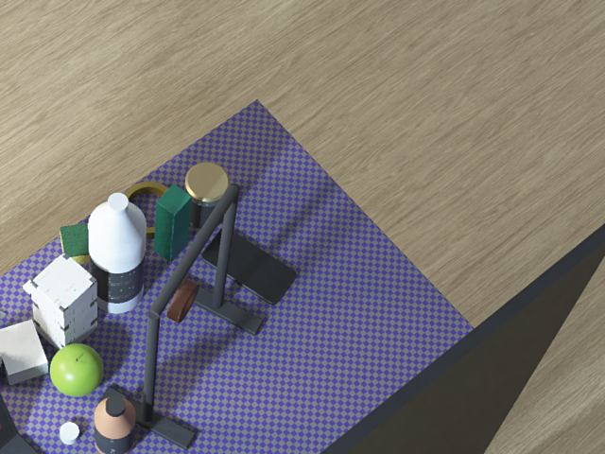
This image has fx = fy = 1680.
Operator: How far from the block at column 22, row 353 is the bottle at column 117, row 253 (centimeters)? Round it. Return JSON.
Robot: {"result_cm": 25}
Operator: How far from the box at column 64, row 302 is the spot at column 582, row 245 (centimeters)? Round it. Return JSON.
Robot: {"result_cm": 80}
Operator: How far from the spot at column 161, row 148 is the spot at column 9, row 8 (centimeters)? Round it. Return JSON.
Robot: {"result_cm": 50}
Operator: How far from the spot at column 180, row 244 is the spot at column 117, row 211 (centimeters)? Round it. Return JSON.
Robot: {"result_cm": 30}
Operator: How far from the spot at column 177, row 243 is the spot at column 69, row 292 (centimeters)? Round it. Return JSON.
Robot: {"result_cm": 26}
